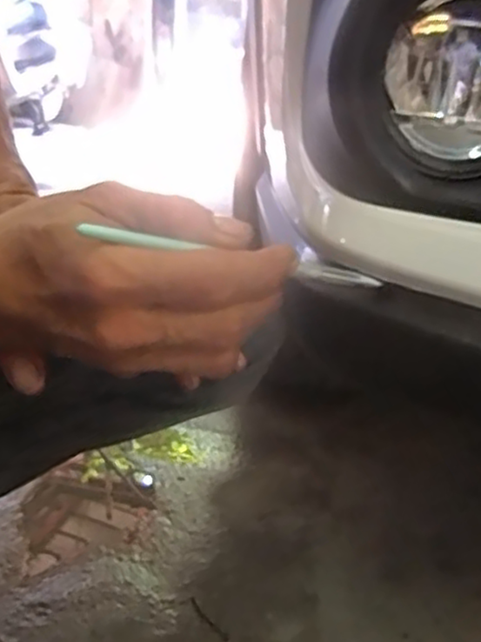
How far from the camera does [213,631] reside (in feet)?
1.77

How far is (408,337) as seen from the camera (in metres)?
1.01

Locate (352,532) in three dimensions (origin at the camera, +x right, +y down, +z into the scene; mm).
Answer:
(118, 223, 677)

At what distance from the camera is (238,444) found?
2.862 feet

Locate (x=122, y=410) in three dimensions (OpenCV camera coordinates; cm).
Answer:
(-7.6, 5.8, 43.4)

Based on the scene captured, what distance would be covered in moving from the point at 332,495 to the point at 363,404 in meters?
0.24

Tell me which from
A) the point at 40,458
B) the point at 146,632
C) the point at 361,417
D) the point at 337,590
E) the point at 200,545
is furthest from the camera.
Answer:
the point at 361,417

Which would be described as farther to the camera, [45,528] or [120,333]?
[45,528]

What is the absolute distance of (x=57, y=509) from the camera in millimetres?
699

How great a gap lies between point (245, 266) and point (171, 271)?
0.03 meters

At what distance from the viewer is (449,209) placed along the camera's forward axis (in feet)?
1.08

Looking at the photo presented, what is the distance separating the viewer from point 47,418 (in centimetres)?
42.1

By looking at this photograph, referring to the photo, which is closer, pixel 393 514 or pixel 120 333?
pixel 120 333

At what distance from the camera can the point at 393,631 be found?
54.4 cm

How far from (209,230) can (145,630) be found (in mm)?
398

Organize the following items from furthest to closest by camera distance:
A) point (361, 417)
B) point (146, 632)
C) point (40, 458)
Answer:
1. point (361, 417)
2. point (146, 632)
3. point (40, 458)

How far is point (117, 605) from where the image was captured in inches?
22.35

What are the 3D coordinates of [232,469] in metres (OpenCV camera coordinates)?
(-0.010, 0.181, 0.802)

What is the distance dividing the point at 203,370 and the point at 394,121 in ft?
0.51

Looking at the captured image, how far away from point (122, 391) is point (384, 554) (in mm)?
367

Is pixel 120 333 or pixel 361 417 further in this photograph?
pixel 361 417

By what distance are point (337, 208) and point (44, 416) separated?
0.21 meters

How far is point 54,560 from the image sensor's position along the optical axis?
0.62 m
